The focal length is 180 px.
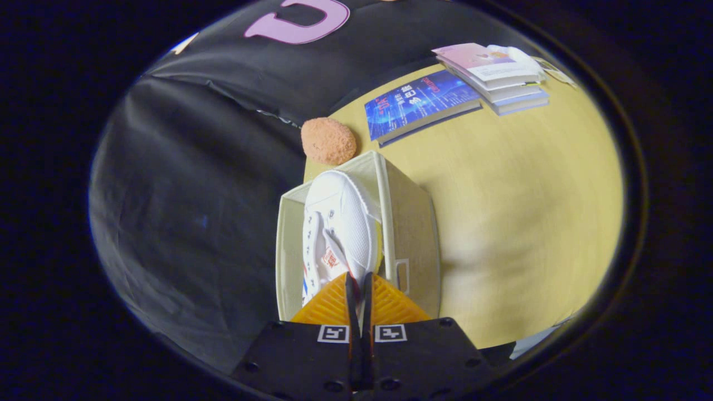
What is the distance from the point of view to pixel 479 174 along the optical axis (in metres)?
0.256

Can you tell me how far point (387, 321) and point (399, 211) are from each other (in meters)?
0.117

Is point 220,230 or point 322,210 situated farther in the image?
point 220,230

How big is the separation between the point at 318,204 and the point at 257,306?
61.0 centimetres

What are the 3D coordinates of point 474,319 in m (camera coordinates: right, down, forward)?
(0.185, 0.210, 0.197)

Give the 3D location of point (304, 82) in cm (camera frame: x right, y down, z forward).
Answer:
(-21.2, -54.0, 50.7)

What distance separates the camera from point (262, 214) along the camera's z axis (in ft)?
1.871

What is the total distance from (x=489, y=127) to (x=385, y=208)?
0.296 metres

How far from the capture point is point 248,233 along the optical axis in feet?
1.739

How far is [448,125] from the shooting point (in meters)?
0.303

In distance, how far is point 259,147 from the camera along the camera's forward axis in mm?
573

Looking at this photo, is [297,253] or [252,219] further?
[252,219]

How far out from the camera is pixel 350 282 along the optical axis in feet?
0.406

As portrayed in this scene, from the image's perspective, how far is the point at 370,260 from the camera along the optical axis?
0.135 metres

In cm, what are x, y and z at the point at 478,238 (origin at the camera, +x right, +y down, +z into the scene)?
(18.1, 5.4, 23.7)

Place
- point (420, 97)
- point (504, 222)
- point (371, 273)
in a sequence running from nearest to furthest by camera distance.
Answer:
point (371, 273) < point (504, 222) < point (420, 97)

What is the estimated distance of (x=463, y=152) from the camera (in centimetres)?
27.9

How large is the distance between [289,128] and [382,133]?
52.0 centimetres

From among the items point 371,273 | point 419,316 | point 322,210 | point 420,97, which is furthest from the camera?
point 420,97

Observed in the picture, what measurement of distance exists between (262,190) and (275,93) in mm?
453

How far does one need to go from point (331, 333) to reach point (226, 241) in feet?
1.958

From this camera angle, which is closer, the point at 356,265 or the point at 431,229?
the point at 356,265

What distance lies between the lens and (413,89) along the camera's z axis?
34.0cm
